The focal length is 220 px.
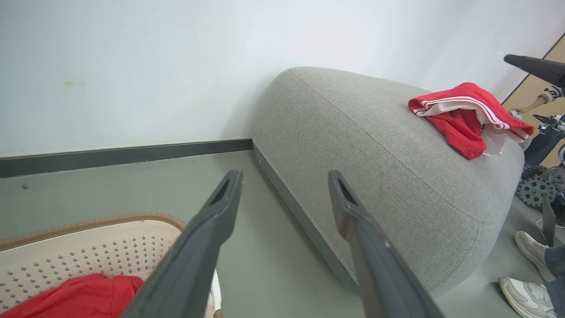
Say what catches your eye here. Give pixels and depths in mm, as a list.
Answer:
- basket [101, 251]: 293 mm
- grey seat [375, 145]: 357 mm
- dark baseboard [123, 154]: 500 mm
- red garment [463, 119]: 392 mm

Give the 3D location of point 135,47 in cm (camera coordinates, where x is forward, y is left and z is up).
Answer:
(37.6, 27.4, 22.0)

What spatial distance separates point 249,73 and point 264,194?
1.061 feet

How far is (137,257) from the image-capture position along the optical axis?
1.092ft

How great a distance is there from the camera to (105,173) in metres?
0.476

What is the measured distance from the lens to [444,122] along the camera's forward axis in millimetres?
405

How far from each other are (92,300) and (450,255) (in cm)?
51.1

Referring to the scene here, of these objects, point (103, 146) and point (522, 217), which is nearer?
point (103, 146)

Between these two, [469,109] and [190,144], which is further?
[190,144]

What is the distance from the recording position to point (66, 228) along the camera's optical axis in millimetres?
247

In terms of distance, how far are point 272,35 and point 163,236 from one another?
47.7 cm

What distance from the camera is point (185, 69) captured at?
1.476 feet

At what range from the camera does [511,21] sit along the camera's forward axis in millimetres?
885

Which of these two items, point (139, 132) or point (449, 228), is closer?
point (449, 228)

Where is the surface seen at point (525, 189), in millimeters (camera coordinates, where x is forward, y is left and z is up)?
(1375, -1623, -145)

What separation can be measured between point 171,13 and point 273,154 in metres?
0.338

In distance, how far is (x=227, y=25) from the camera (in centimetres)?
43.2

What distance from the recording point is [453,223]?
292 mm
